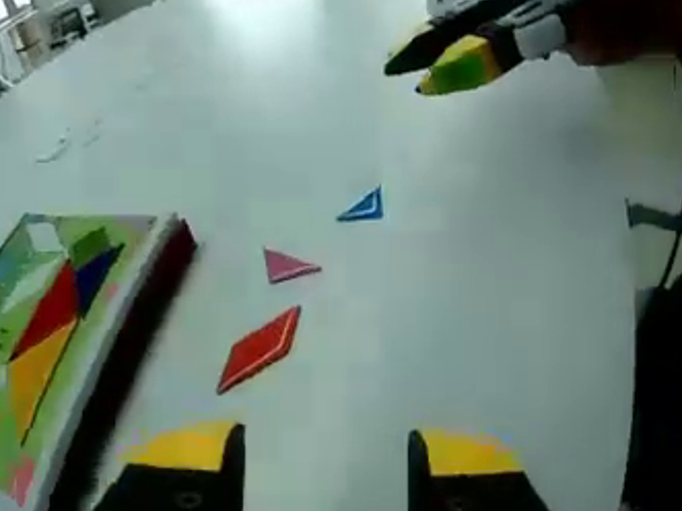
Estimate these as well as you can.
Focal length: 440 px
**Give me the depth of the point at column 165, row 13.**
It's about 0.886 m away.

**Camera-to-point at column 460, row 378 range?**
Around 0.198 m.

**For this photo, is the point at column 19, row 46 or the point at column 355, row 77 closer to the camera?**
The point at column 355, row 77, it seems.

**Of the point at column 522, row 229 and the point at column 66, row 376, which one is farther from the camera?**
The farther one is the point at column 522, row 229.

**Straight-line distance, the point at column 165, row 13 to the point at column 355, row 77?**
About 0.756 m apart.

**How far away from the viewer does the point at column 431, row 141 sit?**
About 0.330 m.

**How far off is the point at column 19, row 46 from the point at column 522, row 229?**
~4.781 m

**How distant is the point at column 66, row 376 from the point at column 460, row 378?**
Close to 0.208 m.

